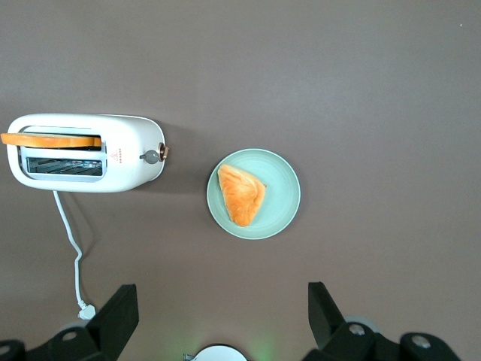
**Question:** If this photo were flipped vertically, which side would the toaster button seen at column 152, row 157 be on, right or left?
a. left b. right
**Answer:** a

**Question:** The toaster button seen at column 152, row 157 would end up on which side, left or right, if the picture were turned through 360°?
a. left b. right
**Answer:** a

